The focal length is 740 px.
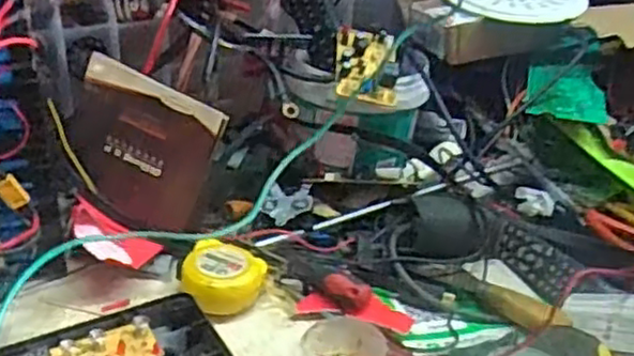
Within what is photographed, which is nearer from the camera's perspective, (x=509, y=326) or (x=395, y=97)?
(x=509, y=326)

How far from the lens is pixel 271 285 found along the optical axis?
2.137 feet

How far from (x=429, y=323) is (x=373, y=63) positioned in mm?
248

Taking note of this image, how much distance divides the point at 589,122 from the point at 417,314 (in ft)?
0.778

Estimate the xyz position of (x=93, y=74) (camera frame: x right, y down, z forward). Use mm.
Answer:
(-202, -94, 672)

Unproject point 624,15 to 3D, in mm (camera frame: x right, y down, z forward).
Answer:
(298, -157, 742)

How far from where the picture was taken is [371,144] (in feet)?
2.467

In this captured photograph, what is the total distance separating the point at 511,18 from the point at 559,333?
0.328 meters

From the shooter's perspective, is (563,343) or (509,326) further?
(509,326)

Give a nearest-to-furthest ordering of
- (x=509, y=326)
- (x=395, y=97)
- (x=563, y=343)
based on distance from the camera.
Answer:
(x=563, y=343) → (x=509, y=326) → (x=395, y=97)

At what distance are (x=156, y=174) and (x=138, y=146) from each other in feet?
0.099

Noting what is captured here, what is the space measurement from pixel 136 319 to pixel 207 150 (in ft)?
0.580

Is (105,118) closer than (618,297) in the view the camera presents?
No

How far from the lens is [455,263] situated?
689 mm

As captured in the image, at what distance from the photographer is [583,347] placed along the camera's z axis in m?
0.555

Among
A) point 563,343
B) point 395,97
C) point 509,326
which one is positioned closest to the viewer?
point 563,343

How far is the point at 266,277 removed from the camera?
65.0cm

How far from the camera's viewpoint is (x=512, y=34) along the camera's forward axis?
75.4cm

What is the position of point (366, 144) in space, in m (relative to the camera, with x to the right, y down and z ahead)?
(0.050, -0.033, 0.751)

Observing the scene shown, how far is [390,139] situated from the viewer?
29.89 inches

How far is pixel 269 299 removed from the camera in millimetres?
637

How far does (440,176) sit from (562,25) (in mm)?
188

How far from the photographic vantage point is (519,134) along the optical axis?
29.13 inches
